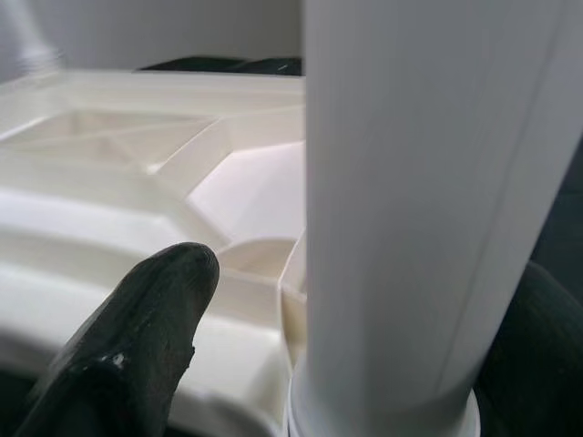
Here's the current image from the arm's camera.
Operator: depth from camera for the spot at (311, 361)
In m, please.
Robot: 0.068
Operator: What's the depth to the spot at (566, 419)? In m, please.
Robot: 0.057
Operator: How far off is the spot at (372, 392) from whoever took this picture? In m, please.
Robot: 0.061
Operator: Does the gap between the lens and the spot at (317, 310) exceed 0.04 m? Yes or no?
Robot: yes
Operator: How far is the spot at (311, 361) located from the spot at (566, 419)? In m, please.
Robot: 0.041
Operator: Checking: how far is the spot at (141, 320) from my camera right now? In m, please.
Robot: 0.061
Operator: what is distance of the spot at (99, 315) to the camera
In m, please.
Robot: 0.064
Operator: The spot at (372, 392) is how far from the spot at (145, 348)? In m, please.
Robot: 0.038
